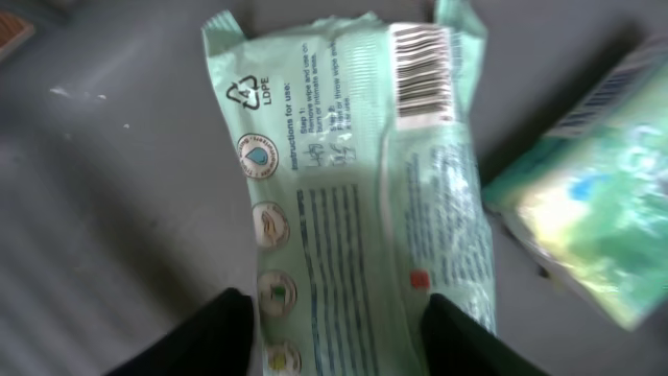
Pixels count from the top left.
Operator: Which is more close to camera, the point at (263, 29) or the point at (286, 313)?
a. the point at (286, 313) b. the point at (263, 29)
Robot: a
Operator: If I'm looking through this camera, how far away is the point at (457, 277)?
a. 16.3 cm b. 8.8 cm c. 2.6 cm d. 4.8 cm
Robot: b
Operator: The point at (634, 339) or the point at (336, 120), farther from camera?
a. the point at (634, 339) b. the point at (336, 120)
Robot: a
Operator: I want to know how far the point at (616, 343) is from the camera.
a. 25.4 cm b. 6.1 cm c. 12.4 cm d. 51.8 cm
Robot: c
